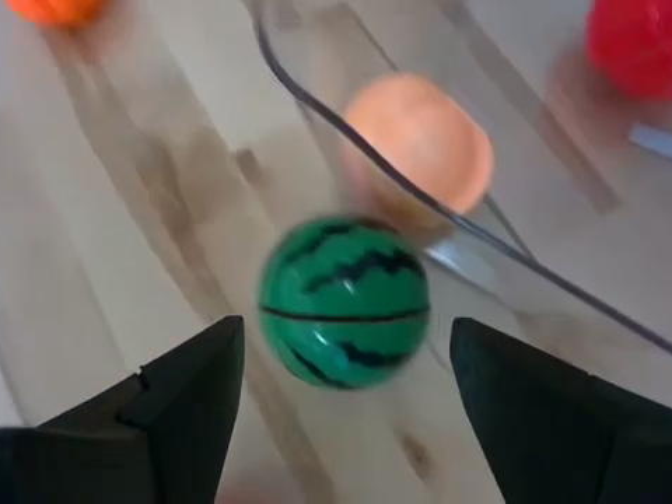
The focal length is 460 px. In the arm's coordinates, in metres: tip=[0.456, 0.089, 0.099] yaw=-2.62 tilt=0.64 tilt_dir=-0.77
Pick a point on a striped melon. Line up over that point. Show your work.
Striped melon: at (345, 300)
Where the gripper would land: (361, 343)
Error right in the image ≈ -0.004 m
Error up in the image ≈ 0.013 m
Image right, in the arm's axes = (cos(yaw), sin(yaw)) = (cos(-2.62), sin(-2.62)) = (-0.867, -0.498)
Image up, in the arm's axes = (-sin(yaw), cos(yaw)) = (0.498, -0.867)
Move = error right * image right + error up * image up = -0.004 * (-0.867, -0.498) + 0.013 * (0.498, -0.867) = (0.010, -0.009) m
New position = tip + move = (0.456, 0.089) + (0.010, -0.009) = (0.466, 0.080) m
Distance to move = sqrt(0.010^2 + (-0.009)^2) = 0.013 m
Already lined up (within 0.02 m)? 0.013 < 0.02, so yes
